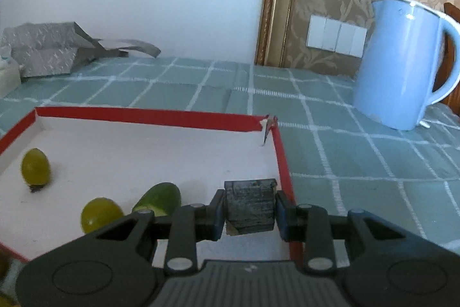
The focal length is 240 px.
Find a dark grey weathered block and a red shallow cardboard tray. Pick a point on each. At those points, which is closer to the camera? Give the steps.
Dark grey weathered block: at (250, 206), depth: about 12.5 cm
Red shallow cardboard tray: at (145, 117), depth: about 24.9 cm
Depths: 12.5 < 24.9
Closer to the camera: dark grey weathered block
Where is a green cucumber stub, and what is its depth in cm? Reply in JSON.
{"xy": [161, 198], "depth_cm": 15.5}
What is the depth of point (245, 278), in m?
0.052
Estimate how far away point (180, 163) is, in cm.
22.3
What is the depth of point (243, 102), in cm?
37.0
